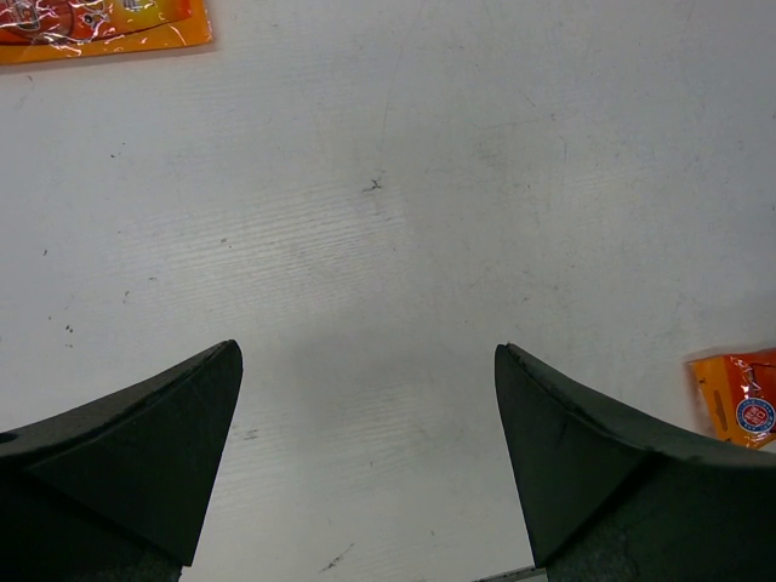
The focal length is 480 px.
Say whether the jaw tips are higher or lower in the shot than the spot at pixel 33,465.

higher

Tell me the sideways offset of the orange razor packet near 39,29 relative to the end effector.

left 20.6 cm

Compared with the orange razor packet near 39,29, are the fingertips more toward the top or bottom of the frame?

bottom

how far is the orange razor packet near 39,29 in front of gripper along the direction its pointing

21.9 cm

